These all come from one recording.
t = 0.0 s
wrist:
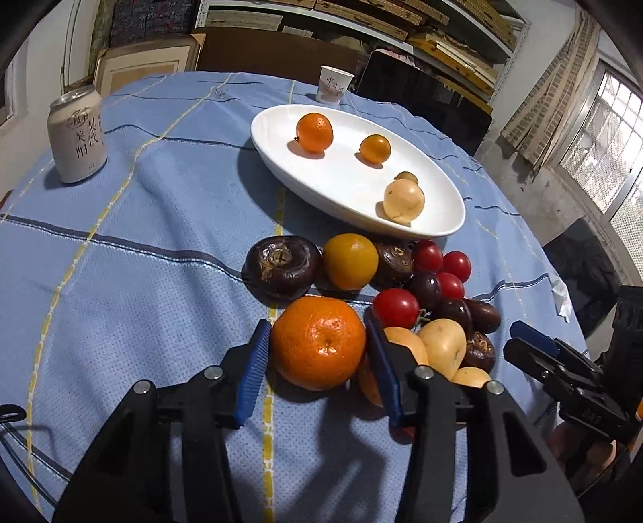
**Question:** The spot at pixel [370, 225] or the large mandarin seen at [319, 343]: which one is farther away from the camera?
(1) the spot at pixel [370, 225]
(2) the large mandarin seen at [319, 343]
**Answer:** 1

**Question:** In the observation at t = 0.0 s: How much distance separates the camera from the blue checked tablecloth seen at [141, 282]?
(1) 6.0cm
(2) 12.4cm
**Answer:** 2

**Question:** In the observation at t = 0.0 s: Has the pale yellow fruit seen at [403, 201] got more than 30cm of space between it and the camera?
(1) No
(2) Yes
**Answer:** 1

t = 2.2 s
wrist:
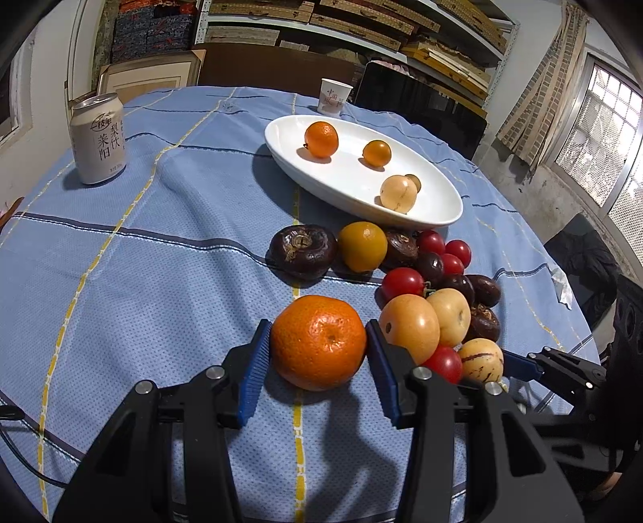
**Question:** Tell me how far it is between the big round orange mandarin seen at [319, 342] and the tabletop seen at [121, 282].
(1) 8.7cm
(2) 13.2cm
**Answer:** 2

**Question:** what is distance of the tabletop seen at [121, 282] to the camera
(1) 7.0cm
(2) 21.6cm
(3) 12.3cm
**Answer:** 3

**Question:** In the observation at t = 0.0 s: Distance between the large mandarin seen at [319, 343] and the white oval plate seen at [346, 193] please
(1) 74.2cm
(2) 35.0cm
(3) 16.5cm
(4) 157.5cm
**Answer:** 3

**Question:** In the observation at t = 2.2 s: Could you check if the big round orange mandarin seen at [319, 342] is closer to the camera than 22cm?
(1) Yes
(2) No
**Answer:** 1

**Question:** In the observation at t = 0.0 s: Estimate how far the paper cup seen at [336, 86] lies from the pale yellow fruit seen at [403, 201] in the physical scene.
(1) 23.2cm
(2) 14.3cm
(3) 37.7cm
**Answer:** 3

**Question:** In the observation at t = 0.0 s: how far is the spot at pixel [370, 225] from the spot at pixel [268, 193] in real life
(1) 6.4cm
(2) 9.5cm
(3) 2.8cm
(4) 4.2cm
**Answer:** 2

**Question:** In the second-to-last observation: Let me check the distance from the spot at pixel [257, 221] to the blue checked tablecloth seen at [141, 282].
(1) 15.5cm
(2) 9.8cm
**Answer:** 2

